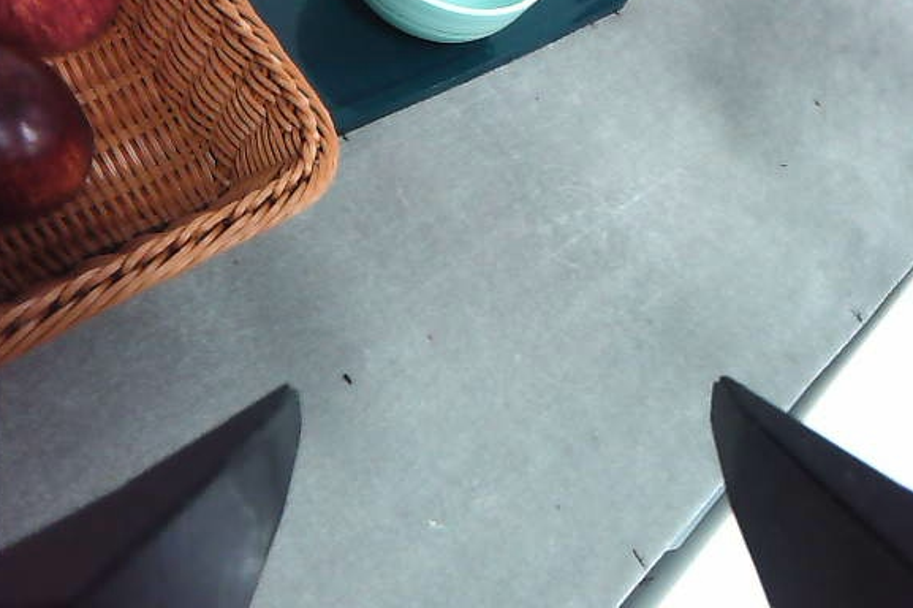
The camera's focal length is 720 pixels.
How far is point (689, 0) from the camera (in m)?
0.513
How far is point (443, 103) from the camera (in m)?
0.398
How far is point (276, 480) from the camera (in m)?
0.111
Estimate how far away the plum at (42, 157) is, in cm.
26.1
